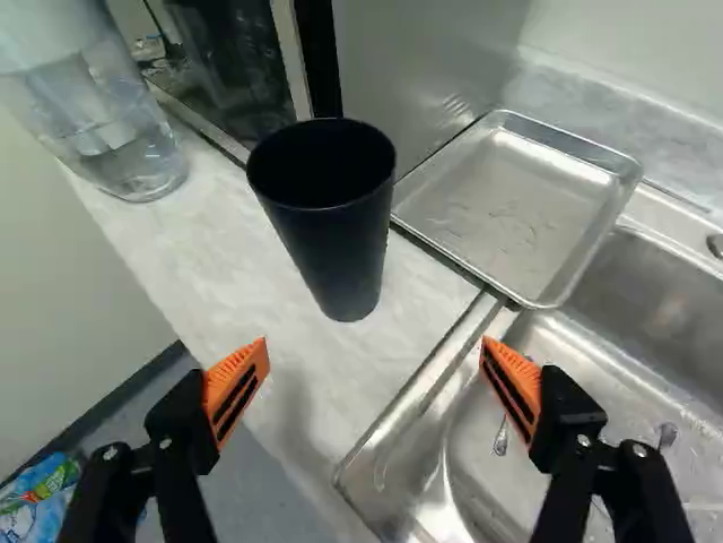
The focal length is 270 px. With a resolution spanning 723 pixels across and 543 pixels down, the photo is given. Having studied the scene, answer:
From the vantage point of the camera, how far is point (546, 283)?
29.9 cm

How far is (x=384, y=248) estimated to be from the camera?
0.705 feet

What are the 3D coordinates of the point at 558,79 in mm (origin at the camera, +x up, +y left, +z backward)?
(316, -285, -401)

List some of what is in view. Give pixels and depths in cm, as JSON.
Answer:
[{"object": "metal tray", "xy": [510, 208], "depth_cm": 36.5}, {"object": "counter", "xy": [208, 266], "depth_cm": 33.2}]

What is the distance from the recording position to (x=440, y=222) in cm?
35.3

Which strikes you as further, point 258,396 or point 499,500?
point 499,500

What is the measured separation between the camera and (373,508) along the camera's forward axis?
214 millimetres

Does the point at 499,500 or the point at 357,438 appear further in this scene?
the point at 499,500

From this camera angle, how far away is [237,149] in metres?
0.366

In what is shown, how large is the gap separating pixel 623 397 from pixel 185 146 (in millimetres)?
838

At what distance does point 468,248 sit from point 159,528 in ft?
4.046

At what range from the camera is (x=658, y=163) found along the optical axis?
14.97 inches

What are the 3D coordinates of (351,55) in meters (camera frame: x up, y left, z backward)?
(0.166, 0.015, -0.192)

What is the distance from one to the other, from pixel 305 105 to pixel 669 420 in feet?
2.181

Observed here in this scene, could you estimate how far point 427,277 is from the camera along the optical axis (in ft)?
1.040

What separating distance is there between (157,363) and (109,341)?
0.783 ft

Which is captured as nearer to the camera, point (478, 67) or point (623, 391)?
point (478, 67)

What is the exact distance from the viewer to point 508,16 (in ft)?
1.044
